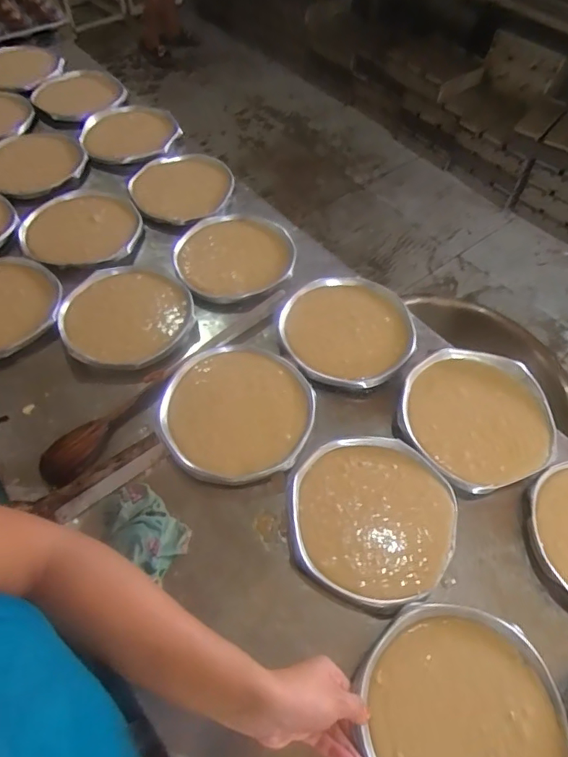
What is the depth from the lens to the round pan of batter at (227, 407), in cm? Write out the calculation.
Edge pixels: (157, 416), (315, 416)
Physical size across the line of sight ≈ 21.0 cm
Apparent size = 315 − 157 = 158 px
Focal length ≈ 500 px
Distance from the camera = focal length × physical size / apparent size = 500 × 21.0 / 158 = 66.5 cm
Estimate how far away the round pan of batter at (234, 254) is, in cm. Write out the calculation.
Edge pixels: (173, 260), (295, 260)
Physical size across the line of sight ≈ 20.5 cm
Apparent size = 295 − 173 = 122 px
Distance from the camera = focal length × physical size / apparent size = 500 × 20.5 / 122 = 84.0 cm
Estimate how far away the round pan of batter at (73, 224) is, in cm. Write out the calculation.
Edge pixels: (19, 229), (143, 228)
Physical size across the line of sight ≈ 22.3 cm
Apparent size = √((143 − 19)² + (229 − 228)²) = 124 px
Distance from the camera = focal length × physical size / apparent size = 500 × 22.3 / 124 = 89.9 cm
